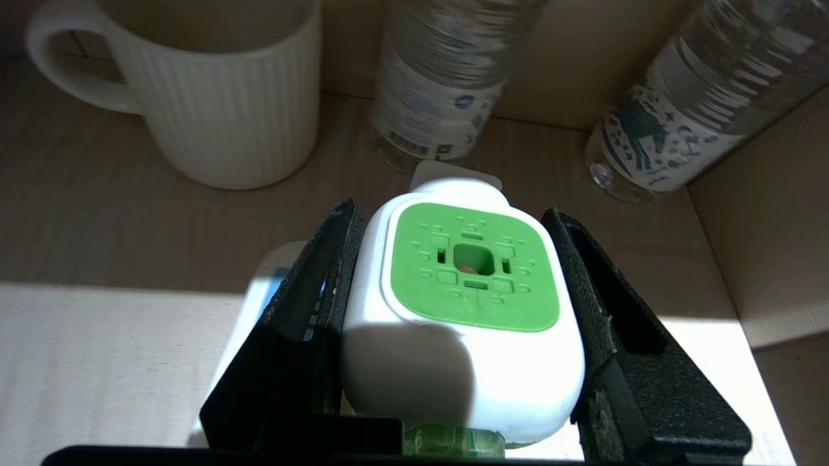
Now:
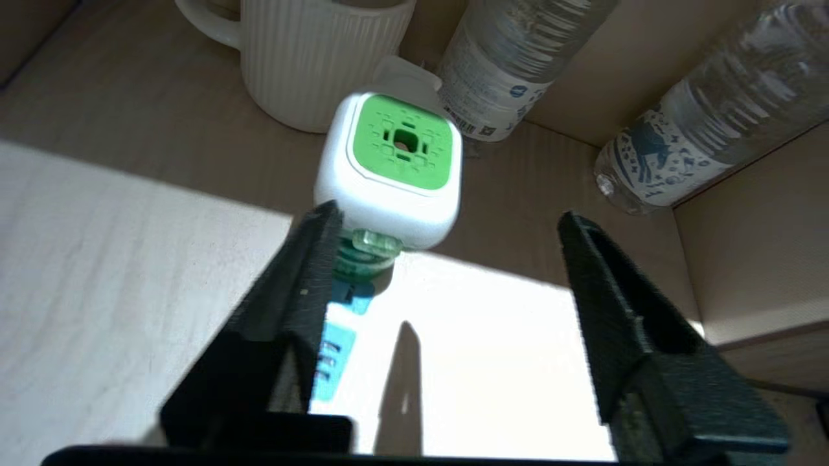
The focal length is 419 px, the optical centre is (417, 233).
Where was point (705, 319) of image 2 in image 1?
[743, 316]
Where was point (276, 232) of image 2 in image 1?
[213, 317]
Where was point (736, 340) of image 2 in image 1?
[782, 340]
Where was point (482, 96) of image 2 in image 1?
[425, 114]
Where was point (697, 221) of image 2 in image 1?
[715, 199]
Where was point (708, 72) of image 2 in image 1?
[698, 31]
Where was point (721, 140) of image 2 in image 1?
[727, 111]
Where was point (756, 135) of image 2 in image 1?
[769, 97]
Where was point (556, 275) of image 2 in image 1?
hidden
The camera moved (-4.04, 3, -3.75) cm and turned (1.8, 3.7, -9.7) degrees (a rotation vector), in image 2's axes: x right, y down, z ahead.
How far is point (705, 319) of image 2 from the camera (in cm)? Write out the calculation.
In image 1: (743, 316)
Lens distortion: small
With the camera's turn undone = (743, 316) rotated by (-1.8, -3.7, 9.7) degrees = (686, 375)
Parallax in y = 375 - 319 = 56 px
Pixels from centre = 375 - 233 = 142 px
Depth = (focal length · move down - pixels from centre · move ahead) / parallax = (419 · 3 - 142 · (-3.75)) / 56 = (1257 - (-532.5)) / 56 = 1789.5 / 56 = 32.0 cm
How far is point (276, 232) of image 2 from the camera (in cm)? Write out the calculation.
In image 1: (213, 317)
Lens distortion: small
With the camera's turn undone = (213, 317) rotated by (-1.8, -3.7, 9.7) degrees = (164, 294)
Parallax in x = 164 - 276 = -112 px
Pixels from centre = 164 - 417 = -253 px
Depth = (focal length · move right - pixels from centre · move ahead) / parallax = (419 · (-4.04) - (-253) · (-3.75)) / (-112) = (-1692.76 - 948.75) / (-112) = -2641.51 / (-112) = 23.6 cm
